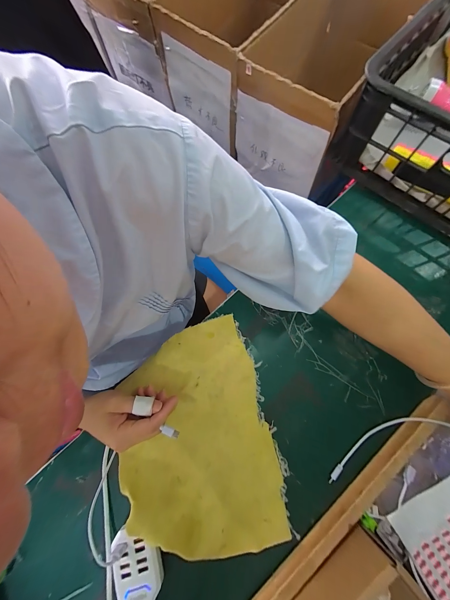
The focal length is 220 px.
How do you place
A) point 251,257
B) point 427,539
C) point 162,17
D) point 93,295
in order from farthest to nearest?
point 162,17, point 427,539, point 251,257, point 93,295

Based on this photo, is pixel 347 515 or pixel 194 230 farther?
pixel 347 515

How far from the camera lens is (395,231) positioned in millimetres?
382

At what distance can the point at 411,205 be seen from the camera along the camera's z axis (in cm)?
37.7

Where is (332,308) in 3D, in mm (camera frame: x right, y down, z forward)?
(131, 10, 273)

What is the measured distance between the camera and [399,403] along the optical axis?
1.005 feet

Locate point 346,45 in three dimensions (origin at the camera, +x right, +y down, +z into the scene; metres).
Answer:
(0.296, -0.621, 0.548)

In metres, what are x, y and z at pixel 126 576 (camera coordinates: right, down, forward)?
(-0.113, 0.317, 0.258)

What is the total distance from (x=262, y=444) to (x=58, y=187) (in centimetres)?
34.2

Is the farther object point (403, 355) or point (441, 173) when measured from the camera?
point (441, 173)

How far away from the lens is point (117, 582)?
10.23 inches

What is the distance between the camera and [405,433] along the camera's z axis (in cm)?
28.2

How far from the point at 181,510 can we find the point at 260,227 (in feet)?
1.130

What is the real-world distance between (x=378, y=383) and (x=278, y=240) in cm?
27.2

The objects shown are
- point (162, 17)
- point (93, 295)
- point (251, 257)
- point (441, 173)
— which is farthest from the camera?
point (162, 17)

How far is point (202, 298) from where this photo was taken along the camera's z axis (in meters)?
0.530

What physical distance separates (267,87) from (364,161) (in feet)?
0.690

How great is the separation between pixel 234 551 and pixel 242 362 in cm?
22.4

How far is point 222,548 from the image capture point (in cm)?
27.3

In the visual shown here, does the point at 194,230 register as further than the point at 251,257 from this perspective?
No

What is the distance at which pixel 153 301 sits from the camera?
249 mm

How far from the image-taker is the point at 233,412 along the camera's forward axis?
0.315 metres

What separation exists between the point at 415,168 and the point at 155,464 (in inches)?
22.46
